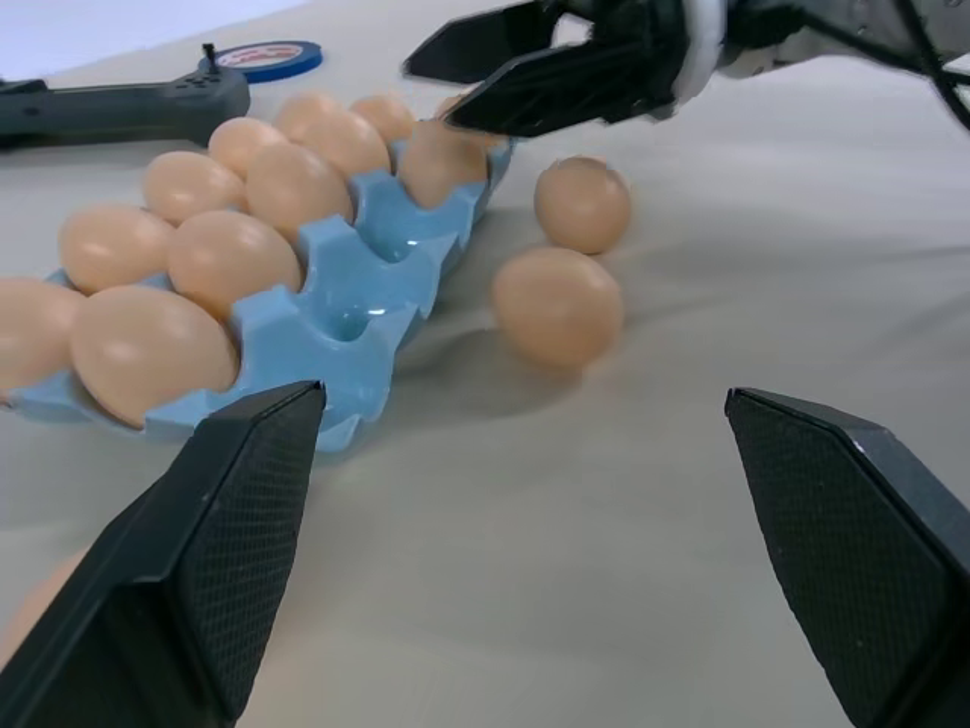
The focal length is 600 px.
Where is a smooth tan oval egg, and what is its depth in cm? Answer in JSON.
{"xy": [228, 257], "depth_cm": 19.1}
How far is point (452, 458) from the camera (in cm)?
18.7
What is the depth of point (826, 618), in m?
0.075
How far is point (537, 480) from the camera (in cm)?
17.7
